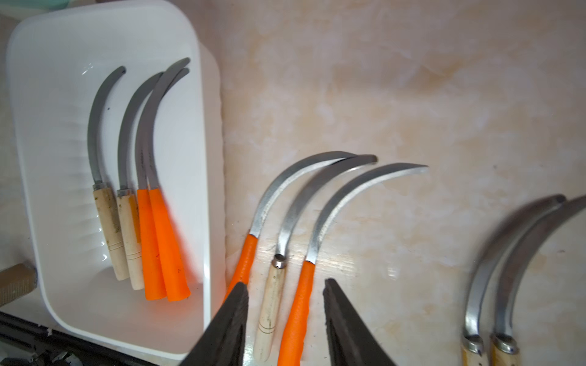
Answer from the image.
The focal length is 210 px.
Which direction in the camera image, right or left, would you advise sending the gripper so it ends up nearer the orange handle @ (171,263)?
Left
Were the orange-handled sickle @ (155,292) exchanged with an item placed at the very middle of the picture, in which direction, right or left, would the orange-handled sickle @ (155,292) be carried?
Right
